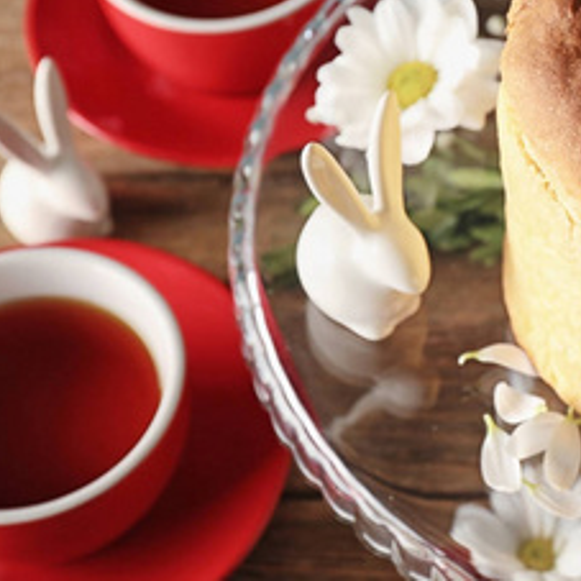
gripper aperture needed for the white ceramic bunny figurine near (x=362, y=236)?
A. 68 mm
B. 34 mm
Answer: B
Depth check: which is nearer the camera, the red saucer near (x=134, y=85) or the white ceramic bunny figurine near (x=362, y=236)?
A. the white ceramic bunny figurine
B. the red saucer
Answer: A
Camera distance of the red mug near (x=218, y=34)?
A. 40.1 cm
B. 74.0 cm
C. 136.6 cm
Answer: B
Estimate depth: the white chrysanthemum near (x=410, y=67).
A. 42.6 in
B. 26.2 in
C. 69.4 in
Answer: B
